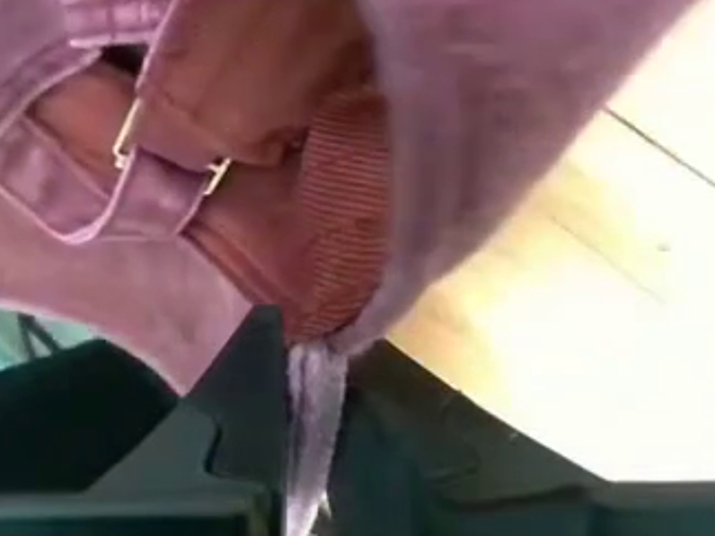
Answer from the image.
> How much further from the camera does the brass buckle seen at [173, 159] appear to be than pixel [493, 3]? Report lengths in m. Just the number.
0.045
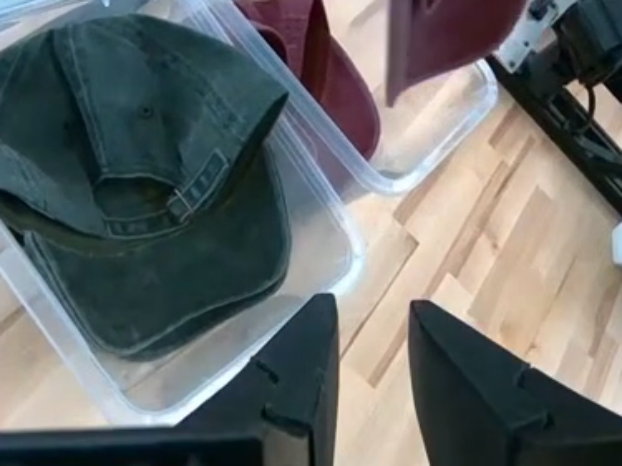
> How much further from the camera does pixel [486, 161] appear to be than pixel [160, 93]? Report lengths in m. Just the number.
0.300
